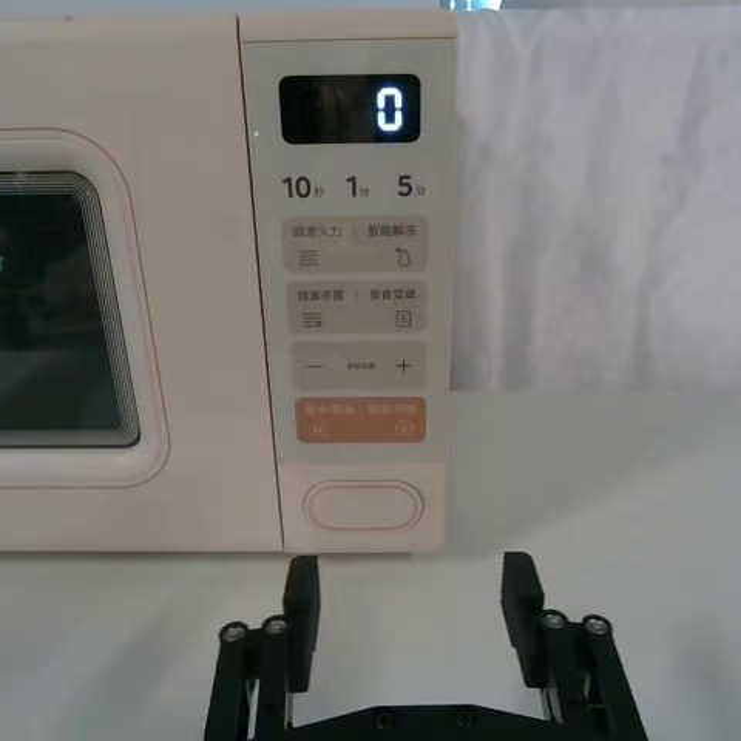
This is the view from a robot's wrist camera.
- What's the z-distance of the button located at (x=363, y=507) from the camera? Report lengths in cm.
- approximately 29.1 cm
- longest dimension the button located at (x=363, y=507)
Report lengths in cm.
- approximately 5.7 cm
